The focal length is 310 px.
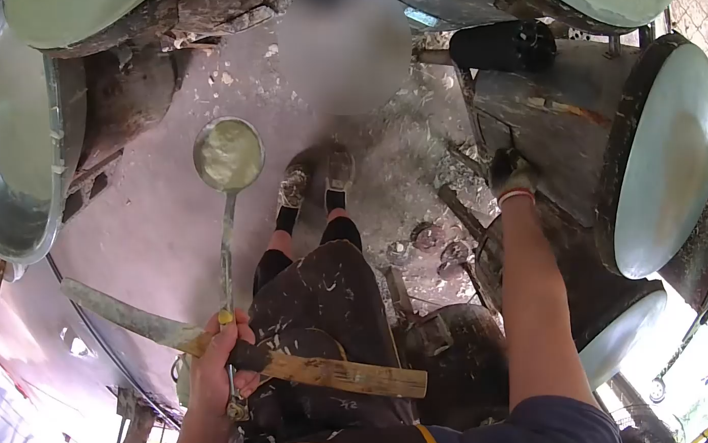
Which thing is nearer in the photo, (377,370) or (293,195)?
(377,370)

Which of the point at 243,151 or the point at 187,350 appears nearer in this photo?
the point at 187,350

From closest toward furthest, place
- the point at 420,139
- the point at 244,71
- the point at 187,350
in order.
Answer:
the point at 187,350 → the point at 244,71 → the point at 420,139

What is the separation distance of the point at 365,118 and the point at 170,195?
0.798m

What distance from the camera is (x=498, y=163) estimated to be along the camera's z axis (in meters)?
0.571

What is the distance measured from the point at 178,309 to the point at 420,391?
143.5 cm

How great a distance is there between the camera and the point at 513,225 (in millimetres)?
439

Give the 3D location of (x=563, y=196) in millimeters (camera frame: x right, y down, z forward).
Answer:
(362, -42, 454)

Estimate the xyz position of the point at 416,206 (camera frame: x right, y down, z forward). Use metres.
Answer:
(0.240, -0.059, 1.188)

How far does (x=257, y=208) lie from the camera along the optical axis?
109.4 cm

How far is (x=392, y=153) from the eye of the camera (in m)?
1.079

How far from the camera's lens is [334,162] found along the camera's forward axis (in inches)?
40.94

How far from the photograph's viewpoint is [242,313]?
307 millimetres

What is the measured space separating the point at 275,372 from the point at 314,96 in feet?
2.904

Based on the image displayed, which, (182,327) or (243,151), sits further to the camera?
(243,151)

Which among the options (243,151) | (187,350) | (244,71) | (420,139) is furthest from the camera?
(420,139)

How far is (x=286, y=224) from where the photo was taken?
41.54 inches

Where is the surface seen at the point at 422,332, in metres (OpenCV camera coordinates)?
(0.229, 0.379, 0.999)

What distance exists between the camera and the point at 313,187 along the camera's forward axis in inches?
41.83

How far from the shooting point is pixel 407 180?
3.718 feet

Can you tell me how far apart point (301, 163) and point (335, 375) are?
82.3 centimetres

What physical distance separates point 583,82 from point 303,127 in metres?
0.857

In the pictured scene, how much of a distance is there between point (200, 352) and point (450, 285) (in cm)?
131.8
